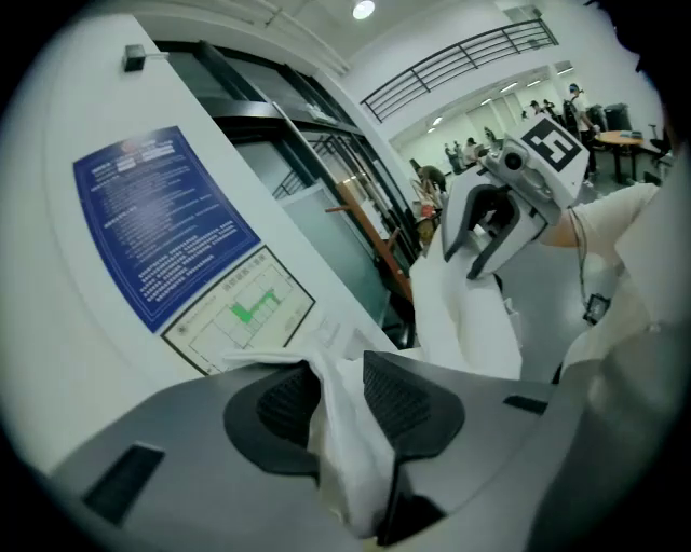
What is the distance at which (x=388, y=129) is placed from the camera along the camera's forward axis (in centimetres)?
352.7

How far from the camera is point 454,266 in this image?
5.38 inches

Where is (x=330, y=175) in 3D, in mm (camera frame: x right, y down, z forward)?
(-106, -823, 1254)

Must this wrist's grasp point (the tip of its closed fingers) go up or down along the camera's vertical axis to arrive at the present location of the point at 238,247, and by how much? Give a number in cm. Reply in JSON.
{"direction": "up", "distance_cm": 11.2}

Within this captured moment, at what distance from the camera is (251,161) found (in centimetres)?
92.8

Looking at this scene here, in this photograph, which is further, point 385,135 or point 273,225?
point 385,135

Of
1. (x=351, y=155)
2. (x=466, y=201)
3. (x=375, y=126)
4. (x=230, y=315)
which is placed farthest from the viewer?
(x=375, y=126)

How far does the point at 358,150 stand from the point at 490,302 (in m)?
3.114

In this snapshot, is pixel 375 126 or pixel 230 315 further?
pixel 375 126

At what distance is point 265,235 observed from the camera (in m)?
0.395

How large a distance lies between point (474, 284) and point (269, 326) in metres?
0.371

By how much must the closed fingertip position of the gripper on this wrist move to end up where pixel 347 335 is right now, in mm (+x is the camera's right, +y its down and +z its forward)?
(4, 152, 404)

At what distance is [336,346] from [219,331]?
1.039 ft

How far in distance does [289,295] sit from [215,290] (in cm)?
17.4

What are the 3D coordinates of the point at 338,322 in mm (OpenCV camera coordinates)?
(-16, 157, 502)

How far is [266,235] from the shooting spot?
0.398 metres

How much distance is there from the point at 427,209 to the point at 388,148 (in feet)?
5.513

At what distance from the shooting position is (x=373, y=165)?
252.0 cm

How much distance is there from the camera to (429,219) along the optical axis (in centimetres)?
306.2

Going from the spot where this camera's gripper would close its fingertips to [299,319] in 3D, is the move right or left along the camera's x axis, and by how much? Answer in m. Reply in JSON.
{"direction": "left", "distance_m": 0.120}

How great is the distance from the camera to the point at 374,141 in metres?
3.095

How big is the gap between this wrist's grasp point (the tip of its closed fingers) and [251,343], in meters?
0.287

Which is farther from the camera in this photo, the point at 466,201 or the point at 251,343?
the point at 251,343

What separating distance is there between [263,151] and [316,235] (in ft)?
2.733

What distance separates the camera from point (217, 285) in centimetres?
28.1

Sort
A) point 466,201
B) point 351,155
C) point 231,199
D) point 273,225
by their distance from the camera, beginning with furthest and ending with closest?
point 351,155 → point 273,225 → point 231,199 → point 466,201

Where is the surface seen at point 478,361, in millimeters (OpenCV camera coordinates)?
(114, 75, 105)
